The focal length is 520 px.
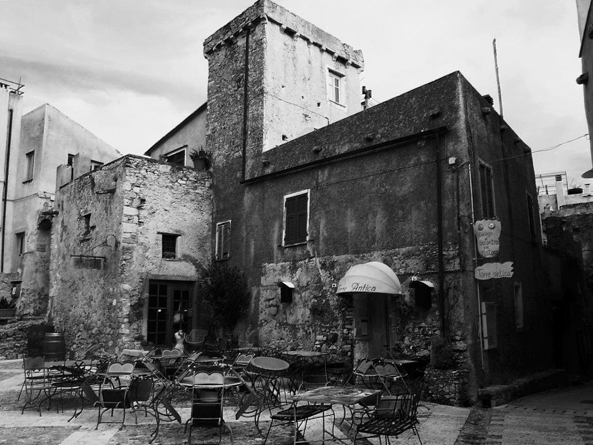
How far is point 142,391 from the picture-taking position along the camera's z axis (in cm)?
748

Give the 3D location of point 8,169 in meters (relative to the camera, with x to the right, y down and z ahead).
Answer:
(-11.89, -2.19, 21.58)

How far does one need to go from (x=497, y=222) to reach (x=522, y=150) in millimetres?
5113

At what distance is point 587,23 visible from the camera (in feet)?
32.6

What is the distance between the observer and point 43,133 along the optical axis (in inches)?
834

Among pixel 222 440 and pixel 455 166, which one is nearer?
pixel 222 440

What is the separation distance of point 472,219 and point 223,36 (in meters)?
10.6

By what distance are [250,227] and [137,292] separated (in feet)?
11.5

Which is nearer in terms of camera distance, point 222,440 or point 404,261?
point 222,440

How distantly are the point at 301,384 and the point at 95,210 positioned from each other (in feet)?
30.6

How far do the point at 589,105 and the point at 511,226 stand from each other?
3.01 metres

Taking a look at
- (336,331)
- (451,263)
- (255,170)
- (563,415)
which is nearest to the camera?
(563,415)

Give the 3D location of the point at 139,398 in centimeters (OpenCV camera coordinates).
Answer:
(-224, 251, 745)

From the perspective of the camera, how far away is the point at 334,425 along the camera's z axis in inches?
296

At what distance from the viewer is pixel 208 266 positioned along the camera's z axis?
15.5 m

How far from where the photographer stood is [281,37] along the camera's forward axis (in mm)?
16000

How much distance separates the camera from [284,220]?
13.5 meters

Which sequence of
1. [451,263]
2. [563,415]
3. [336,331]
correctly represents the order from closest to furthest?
[563,415] < [451,263] < [336,331]

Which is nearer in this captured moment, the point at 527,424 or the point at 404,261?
the point at 527,424

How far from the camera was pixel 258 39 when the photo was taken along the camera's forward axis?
1566cm

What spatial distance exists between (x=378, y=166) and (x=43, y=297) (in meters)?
14.7

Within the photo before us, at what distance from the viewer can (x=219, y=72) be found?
16.8 m

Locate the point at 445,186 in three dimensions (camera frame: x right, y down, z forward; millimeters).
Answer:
(2939, -715, 10312)
